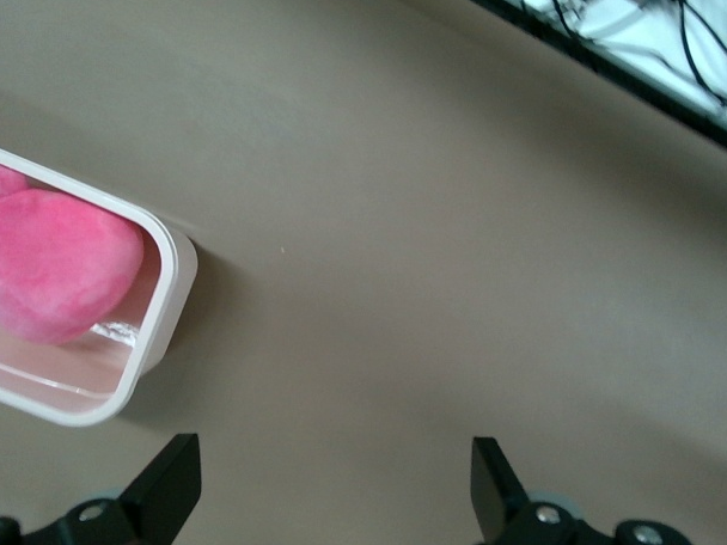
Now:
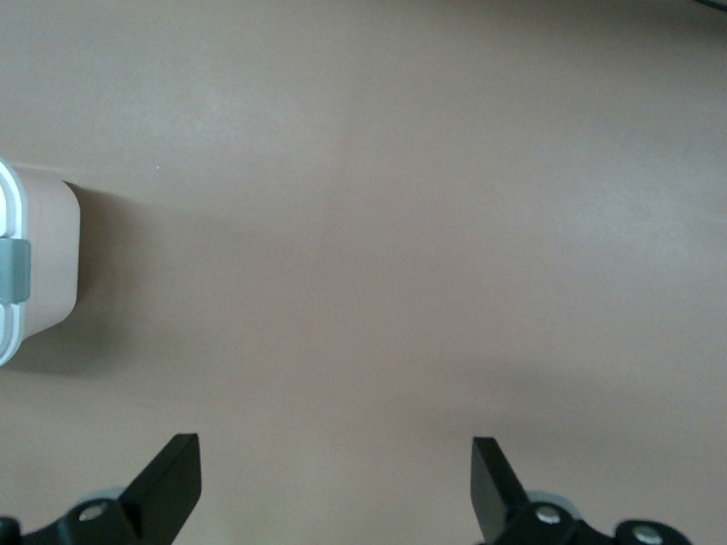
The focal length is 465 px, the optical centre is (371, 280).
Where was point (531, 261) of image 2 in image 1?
[607, 433]
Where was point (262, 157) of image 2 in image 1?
[385, 268]
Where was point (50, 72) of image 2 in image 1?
[210, 135]
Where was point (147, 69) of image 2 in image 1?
[302, 158]
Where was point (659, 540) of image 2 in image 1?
on the gripper
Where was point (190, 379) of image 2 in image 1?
[249, 457]
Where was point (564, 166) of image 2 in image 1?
[661, 355]
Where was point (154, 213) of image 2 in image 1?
[265, 291]
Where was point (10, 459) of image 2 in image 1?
[40, 487]
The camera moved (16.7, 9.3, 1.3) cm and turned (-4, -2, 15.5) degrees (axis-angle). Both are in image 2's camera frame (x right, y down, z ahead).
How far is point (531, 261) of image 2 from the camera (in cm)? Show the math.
Match in image 1: (607, 433)
Lens distortion: small
With the camera's turn undone = (607, 433) rotated by (4, 2, -15.5) degrees = (652, 330)
Disparity in x = 652 - 531 = 121 px
Pixels from centre = 652 - 371 = 281 px
Depth = (focal length · move right - pixels from centre · move ahead) / disparity = (465 · 16.7 - 281 · 1.3) / 121 = (7765.5 - 365.3) / 121 = 7400.2 / 121 = 61.2 cm
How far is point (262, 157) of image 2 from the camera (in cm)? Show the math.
Match in image 1: (385, 268)
Lens distortion: small
With the camera's turn undone = (385, 268) rotated by (4, 2, -15.5) degrees = (393, 230)
Disparity in x = 393 - 262 = 131 px
Pixels from centre = 393 - 371 = 22 px
Depth = (focal length · move right - pixels from centre · move ahead) / disparity = (465 · 16.7 - 22 · 1.3) / 131 = (7765.5 - 28.6) / 131 = 7736.9 / 131 = 59.1 cm
